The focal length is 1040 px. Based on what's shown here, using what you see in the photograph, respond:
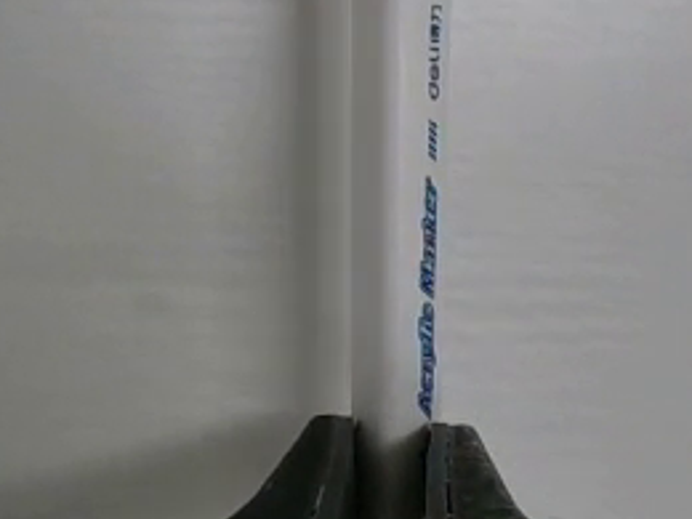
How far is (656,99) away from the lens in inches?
7.08

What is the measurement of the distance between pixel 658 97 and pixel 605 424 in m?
0.059

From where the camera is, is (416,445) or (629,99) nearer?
(416,445)

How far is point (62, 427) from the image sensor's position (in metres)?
0.161

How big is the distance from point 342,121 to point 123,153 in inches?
1.33

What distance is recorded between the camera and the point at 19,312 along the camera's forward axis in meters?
0.158

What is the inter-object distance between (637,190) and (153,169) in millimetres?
82

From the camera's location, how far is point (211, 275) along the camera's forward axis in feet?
0.539

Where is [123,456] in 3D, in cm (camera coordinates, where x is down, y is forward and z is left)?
(3.1, 16.4, 3.4)

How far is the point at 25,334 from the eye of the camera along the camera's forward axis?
15.9cm

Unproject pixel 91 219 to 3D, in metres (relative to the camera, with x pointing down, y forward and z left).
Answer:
(-0.006, 0.159, 0.037)

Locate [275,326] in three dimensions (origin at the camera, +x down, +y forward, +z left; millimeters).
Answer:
(11, 168, 11)

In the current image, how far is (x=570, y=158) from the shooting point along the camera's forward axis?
177mm

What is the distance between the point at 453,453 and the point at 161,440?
5.9 centimetres

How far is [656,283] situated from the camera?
18.3 centimetres

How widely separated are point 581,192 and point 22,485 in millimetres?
102

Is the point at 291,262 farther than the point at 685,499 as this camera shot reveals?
No

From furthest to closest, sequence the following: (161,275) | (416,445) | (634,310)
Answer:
1. (634,310)
2. (161,275)
3. (416,445)

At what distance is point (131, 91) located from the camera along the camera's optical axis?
0.522 feet

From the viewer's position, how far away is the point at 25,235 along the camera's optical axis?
15.7cm

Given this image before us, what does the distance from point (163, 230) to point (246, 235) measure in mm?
13

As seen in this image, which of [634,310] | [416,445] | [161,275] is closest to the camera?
[416,445]
